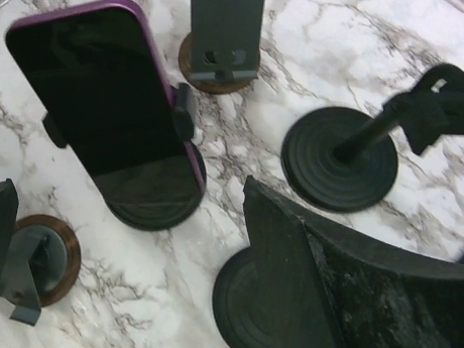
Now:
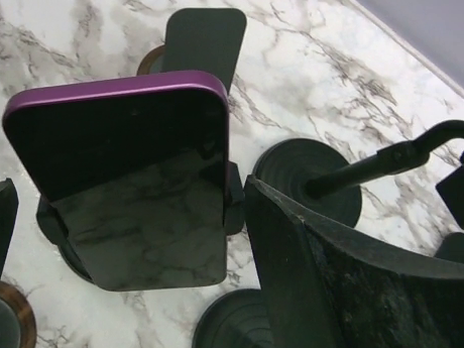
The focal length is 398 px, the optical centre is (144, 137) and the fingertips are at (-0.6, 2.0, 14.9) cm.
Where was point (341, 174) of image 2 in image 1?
[361, 133]
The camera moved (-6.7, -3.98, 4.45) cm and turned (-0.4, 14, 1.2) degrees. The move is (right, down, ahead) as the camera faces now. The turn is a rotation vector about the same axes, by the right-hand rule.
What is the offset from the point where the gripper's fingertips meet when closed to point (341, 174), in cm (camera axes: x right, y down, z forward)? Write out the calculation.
Match in image 1: (361, 133)
Lens distortion: small
With the camera's turn undone = (361, 133) rotated by (0.4, -14, -1.2) degrees = (248, 128)
Disparity in x = 248 − 341 = -93 px
Pixels from centre = 248 − 144 = 104 px
Depth = (focal length × move right − pixels from centre × move ahead) ÷ disparity = (398 × (-6.7) − 104 × 4.45) ÷ (-93) = (-2666.6 − 462.8) ÷ (-93) = -3129.4 ÷ (-93) = 33.6 cm
Right of the camera = (x − centre x) × depth ÷ focal length = (341 − 144) × 33.6 ÷ 398 = 16.6 cm
Down from the camera = (y − centre y) × depth ÷ focal length = (174 − 137) × 33.6 ÷ 398 = 3.1 cm
From the fingertips = (right, down, depth) − fingertips = (16.6, 3.1, 33.6) − (-0.6, 2.0, 14.9) = (17.2, 1.1, 18.7) cm
Between the fingers? no
